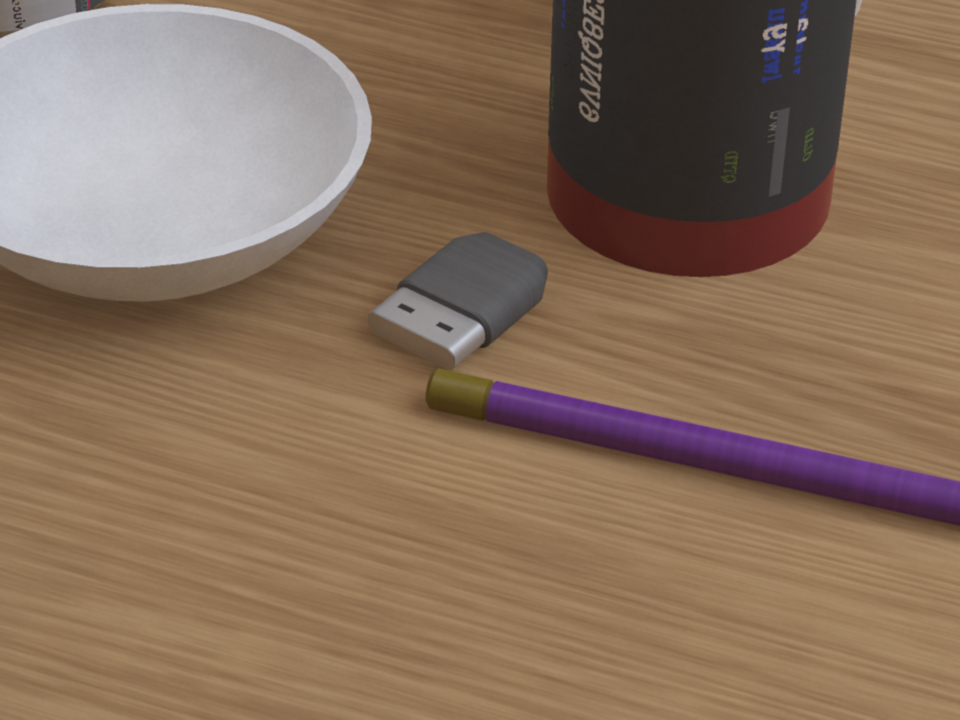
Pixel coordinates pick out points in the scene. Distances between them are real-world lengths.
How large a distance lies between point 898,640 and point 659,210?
0.117 m

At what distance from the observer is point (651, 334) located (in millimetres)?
543

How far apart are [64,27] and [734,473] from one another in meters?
0.190

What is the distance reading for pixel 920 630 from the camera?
47.8 centimetres

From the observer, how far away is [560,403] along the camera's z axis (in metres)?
0.513

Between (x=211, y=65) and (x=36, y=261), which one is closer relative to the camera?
(x=36, y=261)

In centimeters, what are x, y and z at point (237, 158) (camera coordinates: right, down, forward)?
(-5.5, -4.6, 58.1)

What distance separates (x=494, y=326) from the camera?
21.02 inches

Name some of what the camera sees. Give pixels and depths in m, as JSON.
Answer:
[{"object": "bowl", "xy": [168, 148], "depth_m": 0.586}]

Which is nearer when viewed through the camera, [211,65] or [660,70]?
[660,70]

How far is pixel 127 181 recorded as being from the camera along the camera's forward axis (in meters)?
0.576

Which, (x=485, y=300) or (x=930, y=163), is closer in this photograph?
(x=485, y=300)

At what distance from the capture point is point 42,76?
0.581 meters

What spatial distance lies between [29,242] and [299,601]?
0.397 ft

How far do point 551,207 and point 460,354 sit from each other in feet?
0.203

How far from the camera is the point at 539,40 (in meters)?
0.629

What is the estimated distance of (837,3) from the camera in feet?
1.731

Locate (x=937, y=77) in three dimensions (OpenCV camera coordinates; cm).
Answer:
(11.0, -6.8, 61.9)
